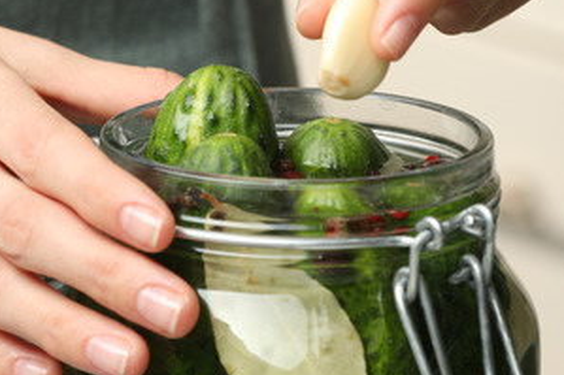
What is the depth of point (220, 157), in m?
0.797
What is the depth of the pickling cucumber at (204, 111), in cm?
82.2
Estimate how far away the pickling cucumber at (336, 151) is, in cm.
81.1
